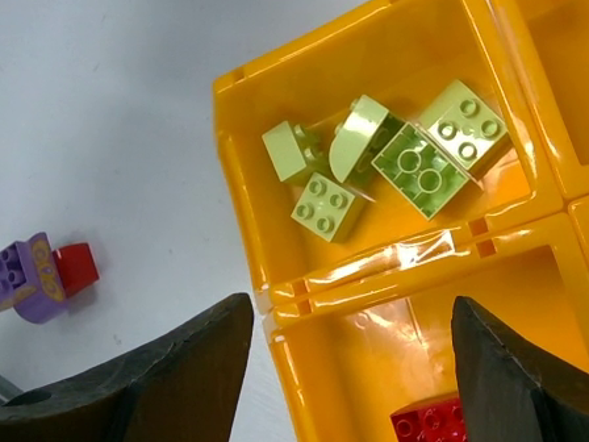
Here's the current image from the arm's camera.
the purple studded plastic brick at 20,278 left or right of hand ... left
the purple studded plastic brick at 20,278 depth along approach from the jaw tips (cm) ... 12.0
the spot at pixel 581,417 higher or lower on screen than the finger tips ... lower
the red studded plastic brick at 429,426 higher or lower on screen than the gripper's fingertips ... lower
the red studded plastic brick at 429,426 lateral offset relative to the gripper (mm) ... right by 38
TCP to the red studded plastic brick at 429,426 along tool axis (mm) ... 20
